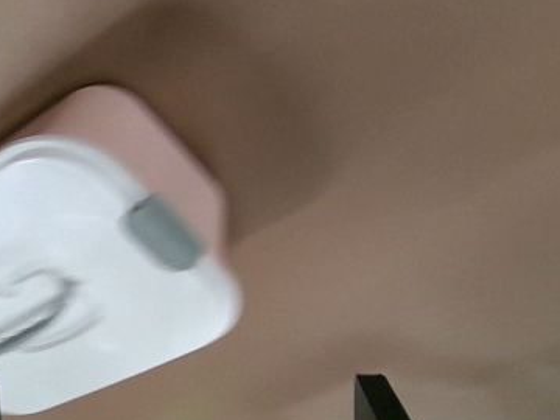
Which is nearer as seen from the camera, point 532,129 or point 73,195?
point 73,195

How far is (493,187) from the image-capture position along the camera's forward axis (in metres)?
0.60

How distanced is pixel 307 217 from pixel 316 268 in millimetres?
76

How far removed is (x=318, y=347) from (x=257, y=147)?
30.7cm

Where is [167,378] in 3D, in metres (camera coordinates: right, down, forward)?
(-0.155, 0.230, 0.825)

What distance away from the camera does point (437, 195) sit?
1.991 feet

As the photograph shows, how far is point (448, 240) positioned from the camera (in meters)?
0.64

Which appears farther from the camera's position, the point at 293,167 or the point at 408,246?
the point at 408,246

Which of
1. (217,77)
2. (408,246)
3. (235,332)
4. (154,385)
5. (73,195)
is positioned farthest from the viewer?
(154,385)

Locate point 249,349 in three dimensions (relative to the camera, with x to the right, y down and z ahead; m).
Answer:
(-0.040, 0.175, 0.774)

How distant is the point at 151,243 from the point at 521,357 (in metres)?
0.52

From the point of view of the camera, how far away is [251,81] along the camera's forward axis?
530mm

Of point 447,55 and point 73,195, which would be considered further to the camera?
point 447,55

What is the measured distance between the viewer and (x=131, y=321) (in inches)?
19.96

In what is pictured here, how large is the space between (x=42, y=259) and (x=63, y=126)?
106 mm

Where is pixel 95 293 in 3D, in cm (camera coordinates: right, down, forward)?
(-15.1, 6.8, 48.6)

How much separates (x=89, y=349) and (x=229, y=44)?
29.8 cm

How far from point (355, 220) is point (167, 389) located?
395 mm

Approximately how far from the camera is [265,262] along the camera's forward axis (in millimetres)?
674

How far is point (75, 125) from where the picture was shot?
17.66 inches

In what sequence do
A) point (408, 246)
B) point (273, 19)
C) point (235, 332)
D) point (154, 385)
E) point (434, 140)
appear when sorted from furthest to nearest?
1. point (154, 385)
2. point (235, 332)
3. point (408, 246)
4. point (434, 140)
5. point (273, 19)

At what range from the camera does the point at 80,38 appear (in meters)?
0.51

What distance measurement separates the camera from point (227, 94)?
21.21 inches
